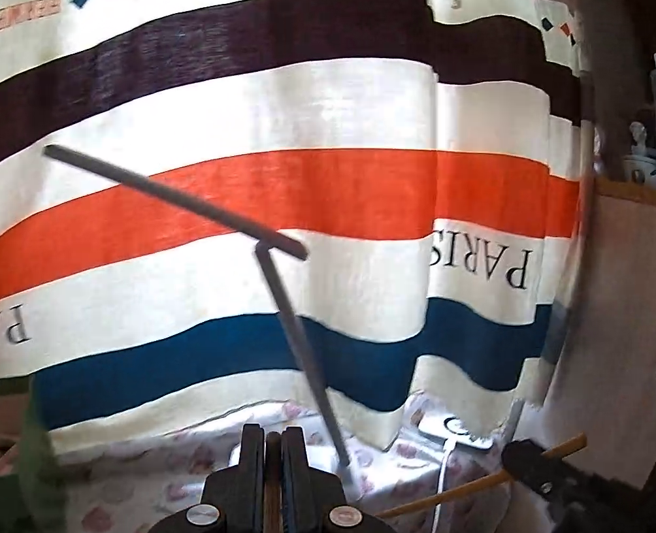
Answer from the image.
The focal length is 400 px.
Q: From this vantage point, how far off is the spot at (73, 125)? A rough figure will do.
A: 27 cm.
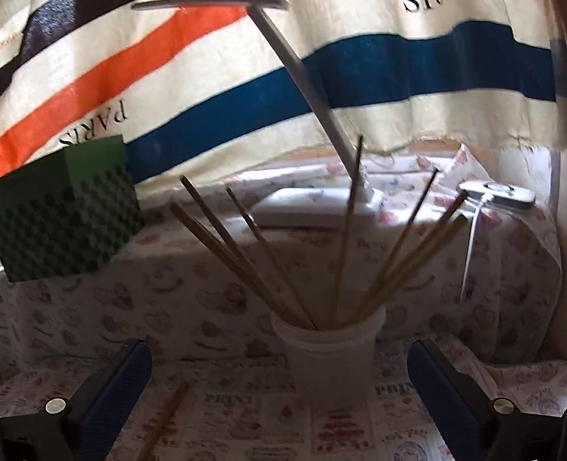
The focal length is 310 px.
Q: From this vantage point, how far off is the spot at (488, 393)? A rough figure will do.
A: 21 cm.
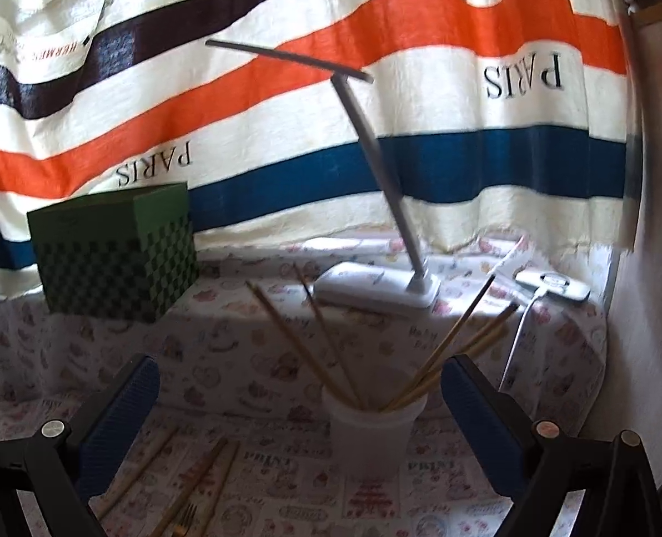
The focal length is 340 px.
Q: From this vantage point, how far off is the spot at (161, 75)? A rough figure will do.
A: 34 cm.
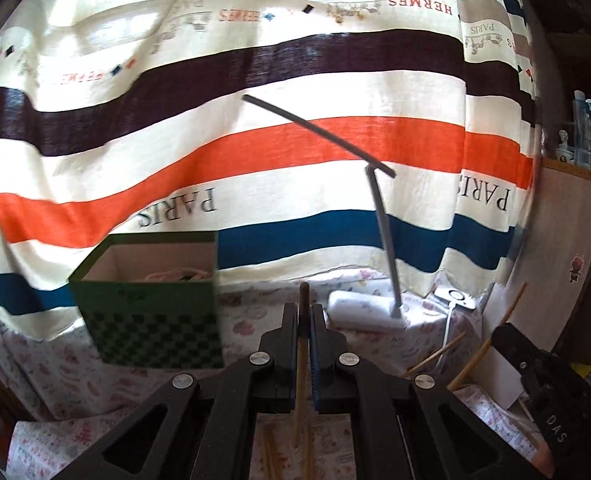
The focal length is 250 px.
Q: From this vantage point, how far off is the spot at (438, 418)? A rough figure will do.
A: 4 cm.
